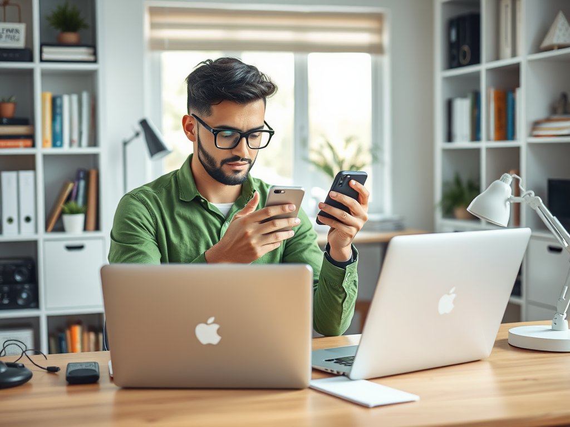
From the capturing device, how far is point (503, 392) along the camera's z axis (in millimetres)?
1211

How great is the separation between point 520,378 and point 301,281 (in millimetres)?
520

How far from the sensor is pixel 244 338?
117 cm

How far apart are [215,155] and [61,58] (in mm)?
1715

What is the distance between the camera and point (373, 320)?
1224 mm

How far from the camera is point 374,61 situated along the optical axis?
4105 millimetres

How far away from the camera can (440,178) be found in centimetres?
395

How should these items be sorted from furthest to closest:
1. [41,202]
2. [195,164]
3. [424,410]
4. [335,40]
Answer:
[335,40] > [41,202] > [195,164] > [424,410]

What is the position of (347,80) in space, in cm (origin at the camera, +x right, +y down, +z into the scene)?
(39, -84, 406)

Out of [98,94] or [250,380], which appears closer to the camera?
[250,380]

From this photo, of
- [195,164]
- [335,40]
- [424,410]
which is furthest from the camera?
[335,40]

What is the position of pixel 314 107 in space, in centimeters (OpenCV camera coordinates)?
(18, -67, 404)

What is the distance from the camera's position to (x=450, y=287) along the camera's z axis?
130 cm

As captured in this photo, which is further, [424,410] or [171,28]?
[171,28]

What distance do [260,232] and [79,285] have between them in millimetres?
1950

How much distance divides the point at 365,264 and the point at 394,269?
9.34 feet

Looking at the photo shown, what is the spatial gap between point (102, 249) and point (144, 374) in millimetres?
2137

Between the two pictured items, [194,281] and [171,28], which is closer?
[194,281]

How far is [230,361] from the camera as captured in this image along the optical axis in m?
1.19

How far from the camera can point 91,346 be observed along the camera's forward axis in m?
3.32

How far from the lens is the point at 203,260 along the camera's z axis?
5.50ft

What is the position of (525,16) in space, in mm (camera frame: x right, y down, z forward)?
(1192, -980, 3195)

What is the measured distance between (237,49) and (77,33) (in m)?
0.95
